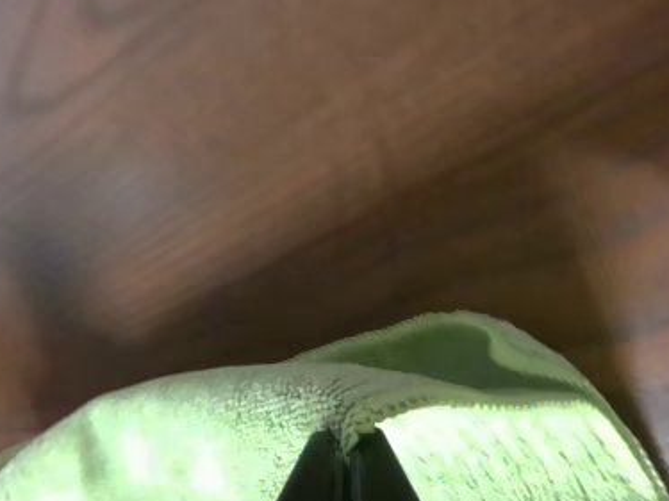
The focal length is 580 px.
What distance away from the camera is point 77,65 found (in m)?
0.293

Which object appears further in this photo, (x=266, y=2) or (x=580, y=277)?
(x=266, y=2)

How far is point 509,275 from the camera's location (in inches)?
6.69

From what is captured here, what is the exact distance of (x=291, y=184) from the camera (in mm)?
216

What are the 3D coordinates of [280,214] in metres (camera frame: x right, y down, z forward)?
(-0.020, -0.013, 0.220)

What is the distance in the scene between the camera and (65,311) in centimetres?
31.8

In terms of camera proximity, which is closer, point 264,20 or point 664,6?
point 664,6

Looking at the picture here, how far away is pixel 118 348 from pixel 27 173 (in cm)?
12.2

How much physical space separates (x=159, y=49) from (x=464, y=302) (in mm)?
174

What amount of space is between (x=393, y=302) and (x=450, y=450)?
0.166 ft

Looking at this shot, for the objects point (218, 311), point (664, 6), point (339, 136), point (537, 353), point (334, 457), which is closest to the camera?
point (334, 457)

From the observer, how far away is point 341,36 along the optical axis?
19.9 centimetres

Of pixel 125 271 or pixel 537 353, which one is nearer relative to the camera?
pixel 537 353

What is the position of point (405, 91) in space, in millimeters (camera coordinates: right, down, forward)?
(23, -51, 186)

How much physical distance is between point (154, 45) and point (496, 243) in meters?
0.178

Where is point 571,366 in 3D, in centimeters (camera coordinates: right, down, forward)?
(6.6, 3.2, 15.9)

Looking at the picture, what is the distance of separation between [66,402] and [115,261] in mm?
97

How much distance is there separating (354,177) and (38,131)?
8.37 inches

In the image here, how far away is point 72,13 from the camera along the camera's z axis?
0.962 feet

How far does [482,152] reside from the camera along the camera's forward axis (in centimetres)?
17.2

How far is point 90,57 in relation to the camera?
0.287m

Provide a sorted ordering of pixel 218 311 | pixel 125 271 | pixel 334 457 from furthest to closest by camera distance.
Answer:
pixel 125 271 → pixel 218 311 → pixel 334 457

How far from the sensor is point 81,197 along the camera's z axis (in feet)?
0.983
